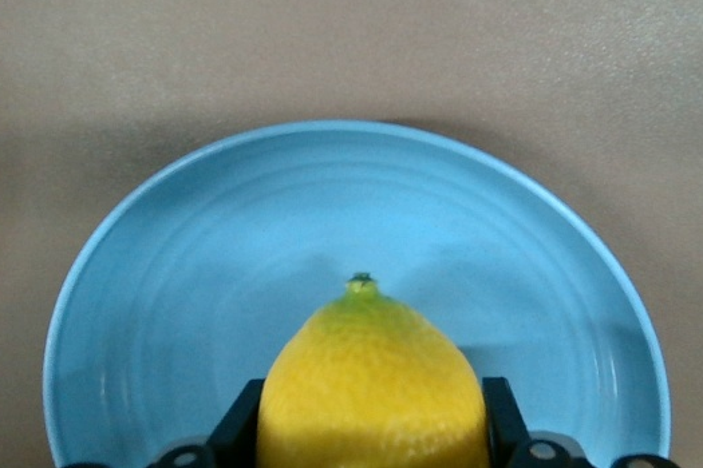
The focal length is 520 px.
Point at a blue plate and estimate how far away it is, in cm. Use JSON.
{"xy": [193, 282], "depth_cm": 17.5}
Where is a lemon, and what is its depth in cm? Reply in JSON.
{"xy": [372, 420], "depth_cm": 11.0}
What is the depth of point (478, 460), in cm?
11.5
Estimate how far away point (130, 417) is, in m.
0.18
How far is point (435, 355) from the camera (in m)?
0.13
